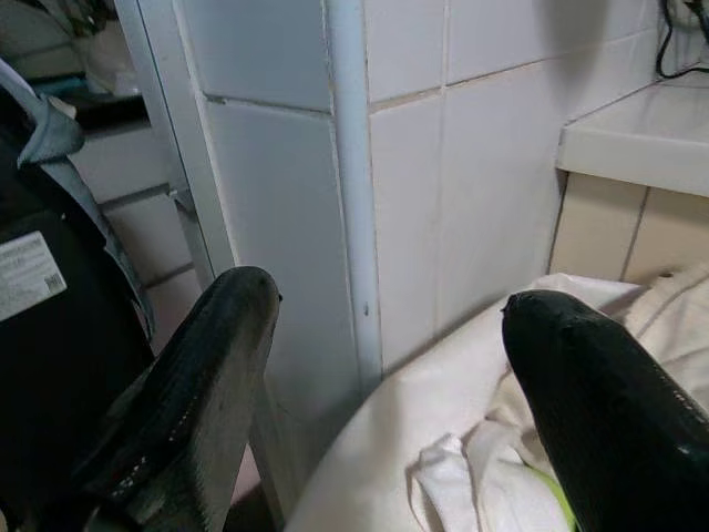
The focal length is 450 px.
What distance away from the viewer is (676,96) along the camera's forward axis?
1.313 ft

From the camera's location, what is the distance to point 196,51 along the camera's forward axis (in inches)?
10.15

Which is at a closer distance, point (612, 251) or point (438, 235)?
point (438, 235)

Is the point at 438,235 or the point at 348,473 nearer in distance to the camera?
the point at 348,473

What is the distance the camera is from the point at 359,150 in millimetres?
203

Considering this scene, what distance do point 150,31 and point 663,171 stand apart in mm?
353

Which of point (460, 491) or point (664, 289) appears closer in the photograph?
point (460, 491)

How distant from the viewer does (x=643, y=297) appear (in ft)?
0.87

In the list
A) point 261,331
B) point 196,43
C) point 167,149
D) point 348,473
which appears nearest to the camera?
point 261,331

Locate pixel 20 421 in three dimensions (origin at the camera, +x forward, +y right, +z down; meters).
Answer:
(0.329, -0.244, 0.118)

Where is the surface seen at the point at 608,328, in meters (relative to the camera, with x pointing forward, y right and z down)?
(0.073, 0.042, 0.011)

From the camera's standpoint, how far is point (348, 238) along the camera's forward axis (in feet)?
0.76

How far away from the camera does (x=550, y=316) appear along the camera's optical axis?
82mm

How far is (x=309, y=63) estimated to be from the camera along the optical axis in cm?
19.8

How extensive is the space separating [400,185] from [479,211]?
0.09m

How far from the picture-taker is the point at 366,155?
206mm

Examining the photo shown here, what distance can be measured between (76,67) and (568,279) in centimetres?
129.5

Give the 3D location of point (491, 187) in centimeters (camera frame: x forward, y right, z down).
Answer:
(29.7, 9.2, -4.8)

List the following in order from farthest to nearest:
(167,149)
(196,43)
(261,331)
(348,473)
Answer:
1. (167,149)
2. (196,43)
3. (348,473)
4. (261,331)

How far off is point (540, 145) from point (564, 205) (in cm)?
8.3

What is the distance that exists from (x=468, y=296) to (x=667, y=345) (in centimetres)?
12.3

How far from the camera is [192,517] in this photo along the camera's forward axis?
6.1 centimetres

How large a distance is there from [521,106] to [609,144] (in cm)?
9.7
